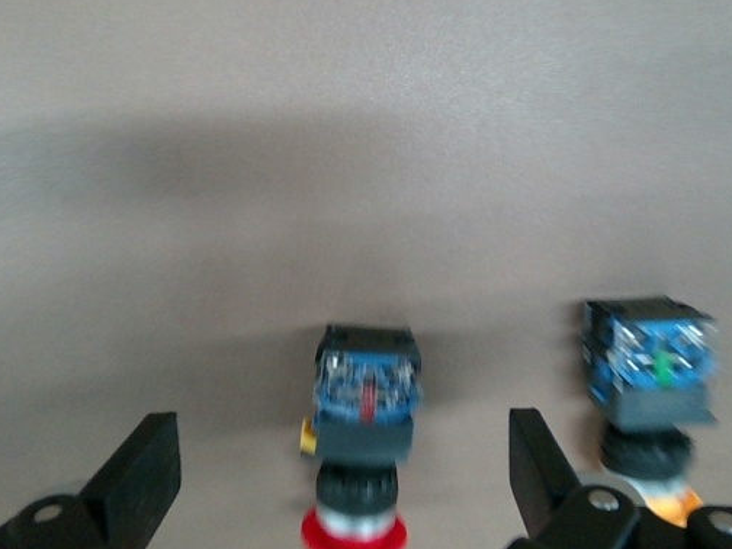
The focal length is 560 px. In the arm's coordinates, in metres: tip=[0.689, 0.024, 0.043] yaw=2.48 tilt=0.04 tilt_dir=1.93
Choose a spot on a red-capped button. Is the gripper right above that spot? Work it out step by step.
Red-capped button: at (363, 424)
Spot straight below the gripper: (345, 391)
Error right in the image ≈ 0.006 m
Error up in the image ≈ -0.012 m
Image right, in the arm's axes = (cos(yaw), sin(yaw)) = (cos(2.48), sin(2.48)) = (-0.789, 0.614)
Image up, in the arm's axes = (-sin(yaw), cos(yaw)) = (-0.614, -0.789)
Move = error right · image right + error up · image up = 0.006 · (-0.789, 0.614) + (-0.012) · (-0.614, -0.789) = (0.003, 0.013) m
Goal = tip + move = (0.689, 0.024) + (0.003, 0.013) = (0.692, 0.037) m
Length of the move = √(0.003² + 0.013²) = 0.013 m
Lined up (within 0.02 m)? 0.013 < 0.02, so yes
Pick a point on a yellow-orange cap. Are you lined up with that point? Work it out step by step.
Yellow-orange cap: at (670, 506)
Spot straight below the gripper: (345, 391)
Error right in the image ≈ 0.113 m
Error up in the image ≈ -0.048 m
Image right, in the arm's axes = (cos(yaw), sin(yaw)) = (cos(2.48), sin(2.48)) = (-0.789, 0.614)
Image up, in the arm's axes = (-sin(yaw), cos(yaw)) = (-0.614, -0.789)
Move = error right · image right + error up · image up = 0.113 · (-0.789, 0.614) + (-0.048) · (-0.614, -0.789) = (-0.060, 0.107) m
Goal = tip + move = (0.689, 0.024) + (-0.060, 0.107) = (0.629, 0.131) m
Length of the move = √((-0.060)² + 0.107²) = 0.123 m
Lined up (within 0.02 m)? 0.123 ≥ 0.02, so no
